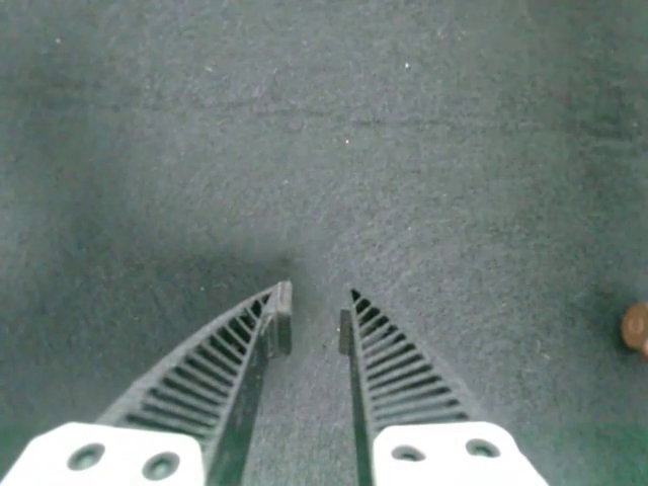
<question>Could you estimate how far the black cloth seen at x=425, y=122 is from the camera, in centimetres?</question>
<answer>16 cm</answer>
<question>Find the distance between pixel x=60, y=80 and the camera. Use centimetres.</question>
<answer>16 cm</answer>
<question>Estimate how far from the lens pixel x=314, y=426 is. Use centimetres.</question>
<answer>14 cm</answer>
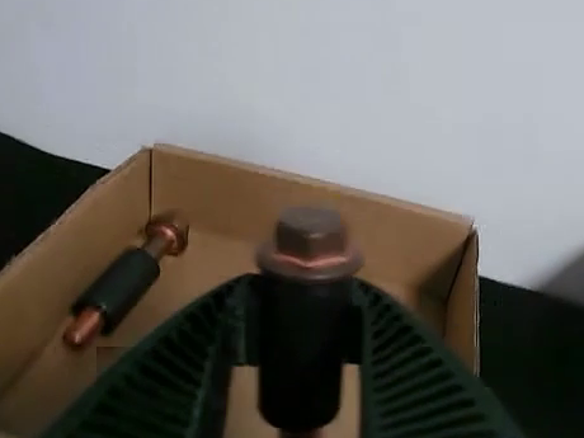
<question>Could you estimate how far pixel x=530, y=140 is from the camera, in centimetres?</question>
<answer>27 cm</answer>
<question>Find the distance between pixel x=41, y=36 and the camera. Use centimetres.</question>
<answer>32 cm</answer>
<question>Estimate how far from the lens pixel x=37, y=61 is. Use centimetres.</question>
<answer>33 cm</answer>
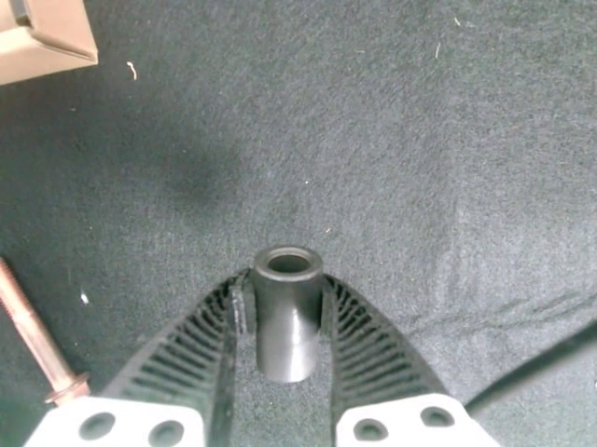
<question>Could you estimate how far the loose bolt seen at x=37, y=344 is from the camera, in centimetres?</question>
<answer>20 cm</answer>
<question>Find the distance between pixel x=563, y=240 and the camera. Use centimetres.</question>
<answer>19 cm</answer>
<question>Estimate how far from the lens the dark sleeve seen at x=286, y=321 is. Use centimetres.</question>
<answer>12 cm</answer>
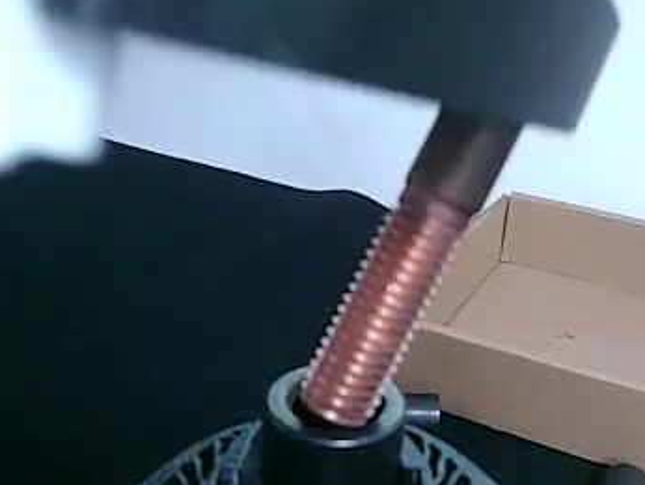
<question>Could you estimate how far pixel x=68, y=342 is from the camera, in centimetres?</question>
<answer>31 cm</answer>
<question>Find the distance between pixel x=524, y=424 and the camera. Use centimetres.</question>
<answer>26 cm</answer>
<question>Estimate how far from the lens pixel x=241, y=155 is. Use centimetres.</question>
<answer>46 cm</answer>
